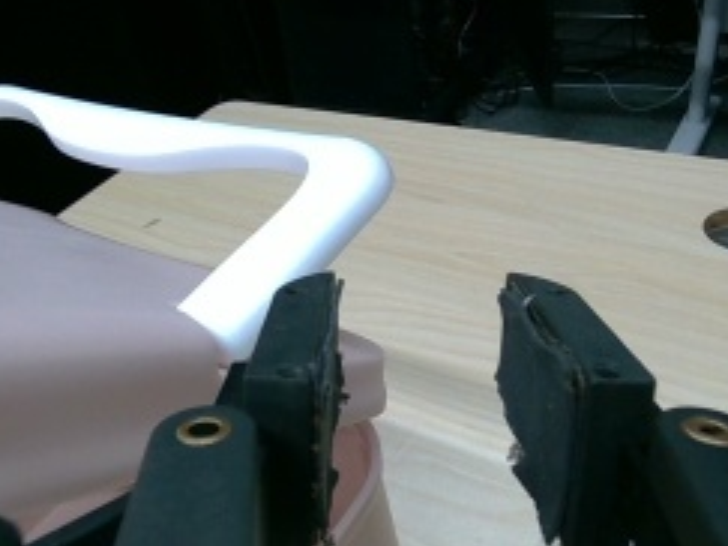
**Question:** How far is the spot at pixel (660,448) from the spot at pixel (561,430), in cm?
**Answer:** 1.3 centimetres

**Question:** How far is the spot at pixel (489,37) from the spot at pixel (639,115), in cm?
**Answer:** 52.3 centimetres

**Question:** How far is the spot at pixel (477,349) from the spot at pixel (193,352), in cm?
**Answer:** 28.7 centimetres

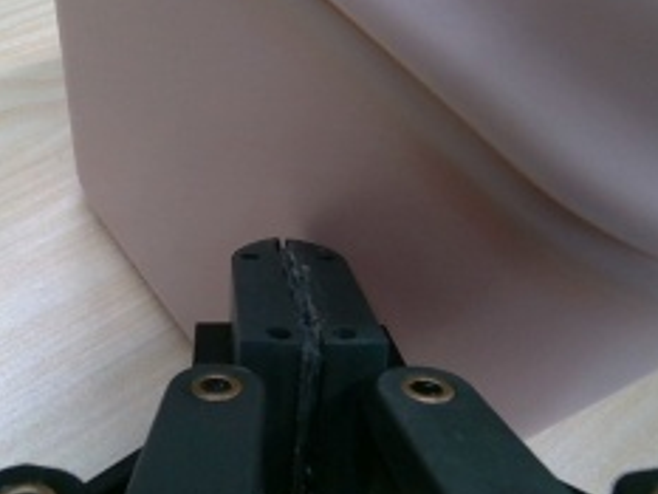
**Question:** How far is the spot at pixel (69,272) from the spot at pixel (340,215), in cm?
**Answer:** 12.3 centimetres

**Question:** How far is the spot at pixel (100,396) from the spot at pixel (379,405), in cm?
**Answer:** 11.6 centimetres

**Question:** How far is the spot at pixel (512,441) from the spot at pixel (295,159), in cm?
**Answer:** 4.9 centimetres

